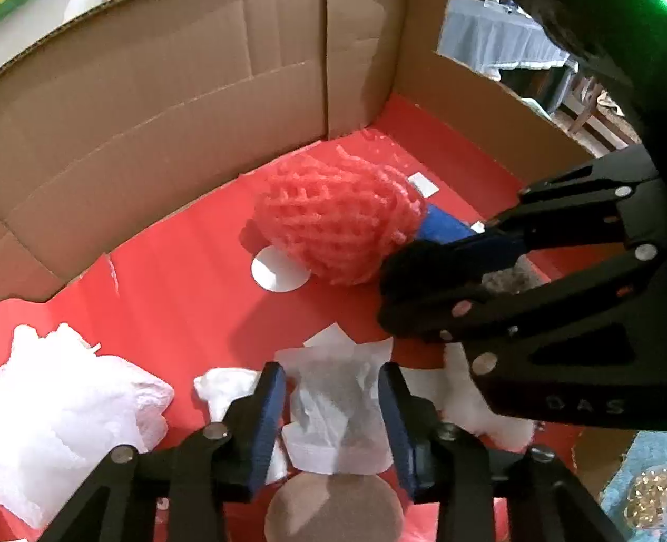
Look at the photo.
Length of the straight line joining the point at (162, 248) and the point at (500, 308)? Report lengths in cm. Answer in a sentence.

A straight line from the point at (162, 248) to the point at (500, 308) would be 17.6 cm long.

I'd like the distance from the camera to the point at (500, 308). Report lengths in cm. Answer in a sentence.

Measured from the camera, the point at (500, 308) is 8.5 cm away.

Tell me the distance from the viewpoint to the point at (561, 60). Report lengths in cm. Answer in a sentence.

In camera coordinates, the point at (561, 60) has a depth of 89.8 cm.

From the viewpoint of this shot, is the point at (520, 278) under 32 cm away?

yes

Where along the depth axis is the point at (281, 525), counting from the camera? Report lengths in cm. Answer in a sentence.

The point at (281, 525) appears at a camera distance of 9.1 cm.

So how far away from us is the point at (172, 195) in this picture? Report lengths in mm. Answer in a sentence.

The z-distance from the camera to the point at (172, 195) is 178 mm.

